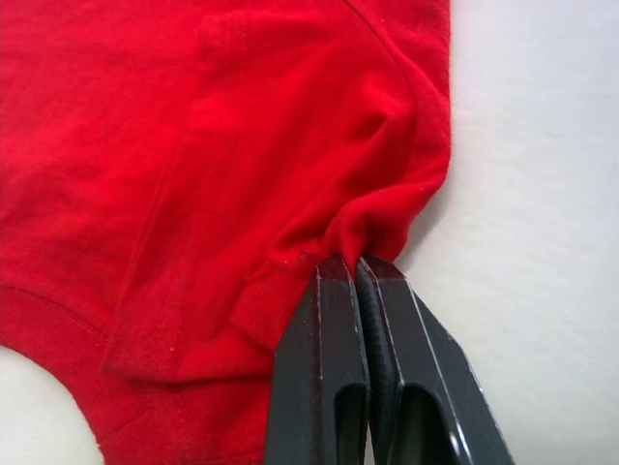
**Please compute the straight-line distance between pixel 488,173 and pixel 355,82. Give it in millimetres. Tell me briefly.**
~48 millimetres

**How far does the camera sit from pixel 28,24? Give it in millimetres. Answer in a sentence.**
It's 179 millimetres away.

**I want to know how far pixel 355,82 is from the camera. Give it in millimetres. Tell me briefly.**
Approximately 116 millimetres.

**Checking: how far is pixel 567,373 from my camera right now? Give it in millimetres. Tell me briefly.**
Around 88 millimetres.

**What's the extra depth of pixel 488,173 beyond pixel 337,294? Give it in millimetres. Tell me briefly.**
Looks like 36 millimetres.

**Along the viewing direction, how far away is pixel 15,252? Give it in millimetres. Tell me briefly.**
Looks like 134 millimetres.

